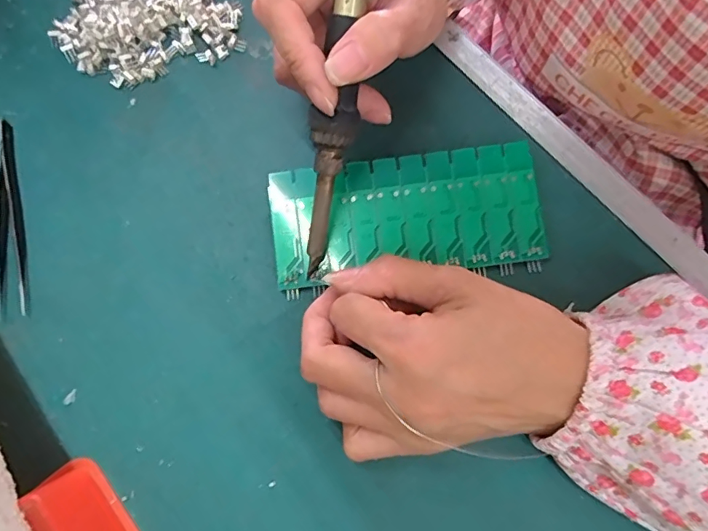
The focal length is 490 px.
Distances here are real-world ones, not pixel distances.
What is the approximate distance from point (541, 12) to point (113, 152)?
263 mm

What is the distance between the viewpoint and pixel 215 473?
23.4cm

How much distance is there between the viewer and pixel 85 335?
25.2 cm

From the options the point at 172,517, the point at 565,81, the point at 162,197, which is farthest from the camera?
the point at 565,81

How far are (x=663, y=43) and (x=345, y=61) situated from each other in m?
0.152

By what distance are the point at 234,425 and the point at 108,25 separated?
0.806 feet

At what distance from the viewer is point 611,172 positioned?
0.274 meters

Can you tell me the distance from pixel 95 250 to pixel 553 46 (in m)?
0.290

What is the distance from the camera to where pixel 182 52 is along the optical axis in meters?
0.295

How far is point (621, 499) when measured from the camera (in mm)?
214

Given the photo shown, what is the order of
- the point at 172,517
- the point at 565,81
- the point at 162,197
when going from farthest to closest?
the point at 565,81 > the point at 162,197 > the point at 172,517

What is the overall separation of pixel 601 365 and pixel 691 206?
0.242 metres

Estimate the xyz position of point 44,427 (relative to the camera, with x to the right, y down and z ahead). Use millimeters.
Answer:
(-157, 82, 241)

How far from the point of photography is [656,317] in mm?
217

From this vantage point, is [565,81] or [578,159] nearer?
[578,159]

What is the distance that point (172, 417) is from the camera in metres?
0.241

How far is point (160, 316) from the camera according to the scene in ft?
0.839

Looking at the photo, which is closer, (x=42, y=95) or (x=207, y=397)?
(x=207, y=397)

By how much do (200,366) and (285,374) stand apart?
0.045 metres

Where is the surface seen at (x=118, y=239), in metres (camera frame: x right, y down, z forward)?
(-0.130, -0.014, 0.265)

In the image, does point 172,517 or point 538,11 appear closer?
point 172,517

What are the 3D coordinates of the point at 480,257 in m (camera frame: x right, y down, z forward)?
(0.065, -0.004, 0.256)

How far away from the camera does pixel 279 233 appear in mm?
259
